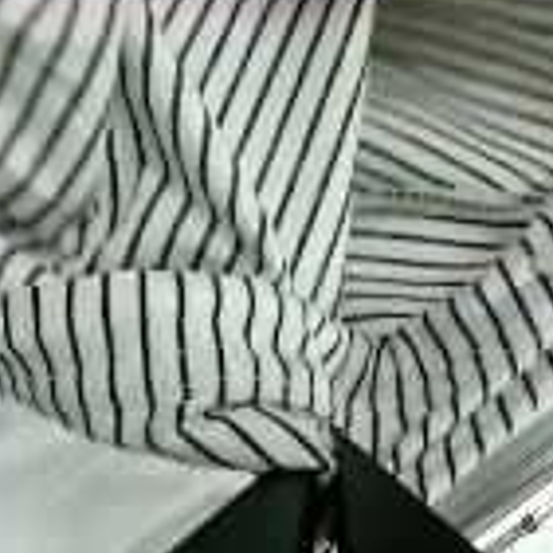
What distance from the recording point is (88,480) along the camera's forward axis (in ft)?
0.932

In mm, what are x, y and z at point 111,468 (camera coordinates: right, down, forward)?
(-50, 59, 286)

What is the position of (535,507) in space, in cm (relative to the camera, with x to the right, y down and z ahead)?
(9.6, 8.6, 34.4)

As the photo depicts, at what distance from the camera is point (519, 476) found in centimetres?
34.6

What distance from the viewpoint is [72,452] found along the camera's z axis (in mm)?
280

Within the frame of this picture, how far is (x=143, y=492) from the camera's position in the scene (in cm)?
29.1

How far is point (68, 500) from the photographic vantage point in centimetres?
28.3

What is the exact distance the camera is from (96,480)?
0.935 feet

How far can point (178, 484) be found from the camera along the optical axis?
0.294m

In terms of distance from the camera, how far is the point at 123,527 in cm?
29.1

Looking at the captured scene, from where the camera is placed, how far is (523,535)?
1.120 feet

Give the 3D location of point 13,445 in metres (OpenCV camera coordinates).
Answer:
(-0.076, 0.049, 0.271)
